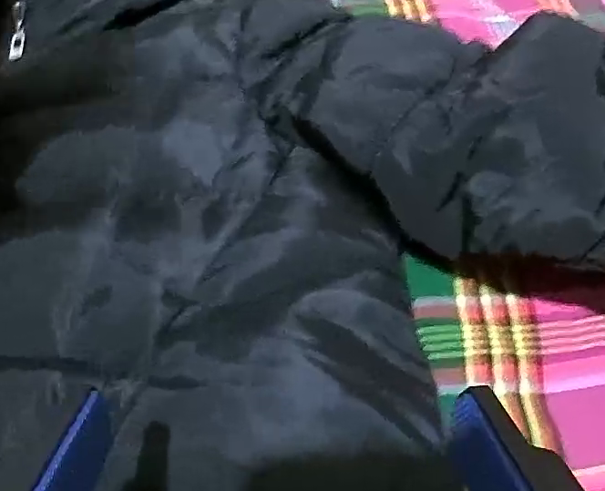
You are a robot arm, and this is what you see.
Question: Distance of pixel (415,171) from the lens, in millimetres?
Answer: Depth: 201 millimetres.

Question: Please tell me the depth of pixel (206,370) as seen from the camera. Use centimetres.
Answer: Its depth is about 16.0 centimetres.

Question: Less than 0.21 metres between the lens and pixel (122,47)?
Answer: no

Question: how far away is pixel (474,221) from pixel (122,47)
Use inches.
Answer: roughly 8.7 inches

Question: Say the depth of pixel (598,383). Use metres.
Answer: 0.181 metres.

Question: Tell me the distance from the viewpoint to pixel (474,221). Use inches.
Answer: 7.7 inches from the camera.

